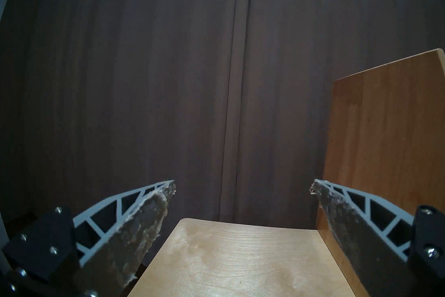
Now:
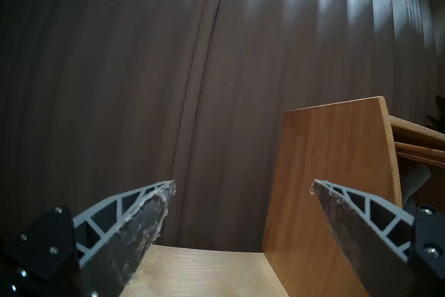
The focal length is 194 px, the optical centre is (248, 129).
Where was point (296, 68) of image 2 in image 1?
[343, 34]
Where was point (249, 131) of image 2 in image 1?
[296, 107]
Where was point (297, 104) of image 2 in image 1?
[348, 73]
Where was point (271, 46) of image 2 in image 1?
[313, 14]
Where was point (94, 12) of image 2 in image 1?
[132, 10]
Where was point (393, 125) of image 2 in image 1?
out of view
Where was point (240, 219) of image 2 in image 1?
[292, 196]
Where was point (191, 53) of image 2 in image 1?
[230, 34]
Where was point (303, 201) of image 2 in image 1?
[358, 176]
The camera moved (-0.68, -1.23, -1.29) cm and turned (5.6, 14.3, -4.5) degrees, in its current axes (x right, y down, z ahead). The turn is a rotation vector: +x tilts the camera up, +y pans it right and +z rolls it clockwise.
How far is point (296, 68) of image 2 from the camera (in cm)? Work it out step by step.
In image 1: (343, 34)
Lens distortion: too large to triangulate
Estimated depth ≈ 117.6 cm
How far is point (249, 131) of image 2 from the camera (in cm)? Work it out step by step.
In image 1: (296, 107)
Lens distortion: small
Corrected for the turn = (296, 107) rotated by (-5.6, -14.3, 4.5) degrees = (247, 128)
Disparity in y = 128 - 131 = -3 px, too small to triangulate
Estimated depth ≈ 108.9 cm
